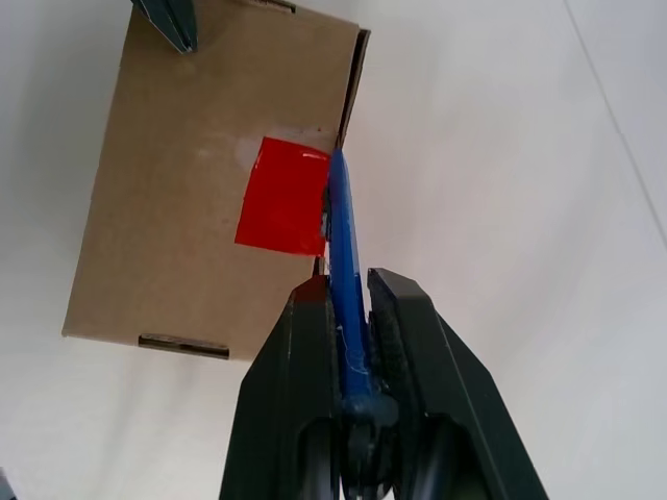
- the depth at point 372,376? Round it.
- The camera is 7 cm from point 372,376.
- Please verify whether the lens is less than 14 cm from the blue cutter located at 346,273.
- Yes
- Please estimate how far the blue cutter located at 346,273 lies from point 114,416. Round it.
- About 18 cm apart.
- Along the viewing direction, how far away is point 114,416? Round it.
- Approximately 20 cm.
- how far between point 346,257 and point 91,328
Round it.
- Just about 9 cm.
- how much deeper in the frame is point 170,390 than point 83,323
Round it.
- It's 8 cm farther away.
